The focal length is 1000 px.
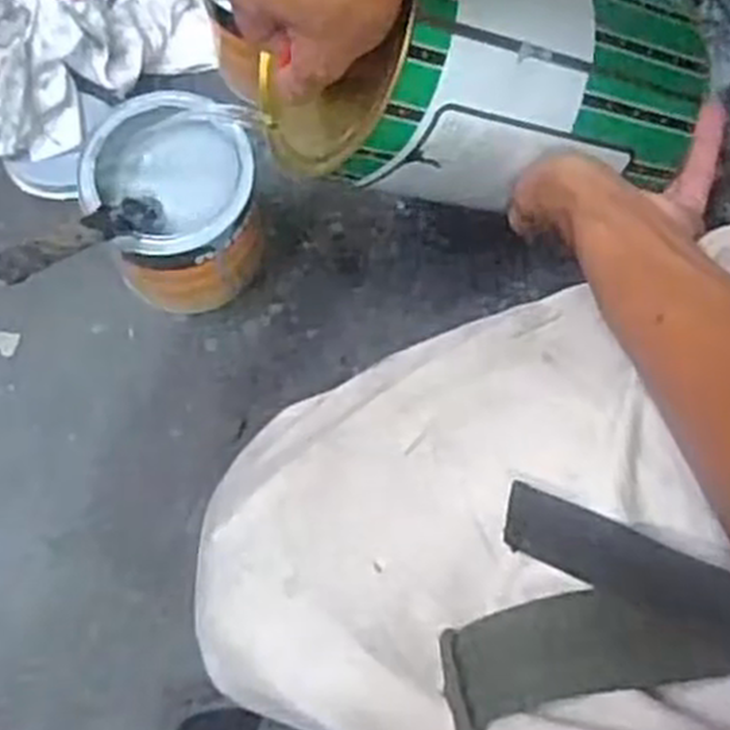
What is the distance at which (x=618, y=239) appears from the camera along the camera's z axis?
43.2 cm

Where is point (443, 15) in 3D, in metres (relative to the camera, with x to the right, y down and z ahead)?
(0.038, -0.167, 0.459)

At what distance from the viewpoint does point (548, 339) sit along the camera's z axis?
1.482ft

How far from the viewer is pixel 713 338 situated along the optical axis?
375mm

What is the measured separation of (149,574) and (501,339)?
32.7cm

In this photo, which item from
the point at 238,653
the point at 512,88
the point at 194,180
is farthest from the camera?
the point at 194,180

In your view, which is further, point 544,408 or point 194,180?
point 194,180

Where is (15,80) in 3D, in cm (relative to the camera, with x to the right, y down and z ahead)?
(-24.9, -20.3, 68.1)

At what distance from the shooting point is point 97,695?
65.6 cm

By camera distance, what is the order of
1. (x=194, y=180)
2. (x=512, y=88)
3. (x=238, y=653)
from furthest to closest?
(x=194, y=180)
(x=512, y=88)
(x=238, y=653)

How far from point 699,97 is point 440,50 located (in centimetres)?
17.1

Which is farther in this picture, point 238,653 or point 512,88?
point 512,88

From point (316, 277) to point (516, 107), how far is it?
25.7 cm

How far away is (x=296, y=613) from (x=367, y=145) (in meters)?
0.217

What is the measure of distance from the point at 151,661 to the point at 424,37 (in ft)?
1.391

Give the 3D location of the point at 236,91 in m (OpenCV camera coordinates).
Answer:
(-0.098, -0.210, 0.739)

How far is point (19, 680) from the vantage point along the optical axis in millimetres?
656

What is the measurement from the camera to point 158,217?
2.041 feet

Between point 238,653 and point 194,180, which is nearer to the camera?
point 238,653

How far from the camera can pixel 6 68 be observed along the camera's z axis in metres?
0.680

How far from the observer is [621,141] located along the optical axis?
0.536 meters

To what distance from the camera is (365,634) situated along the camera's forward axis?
0.406 meters

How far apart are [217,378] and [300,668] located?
316 mm
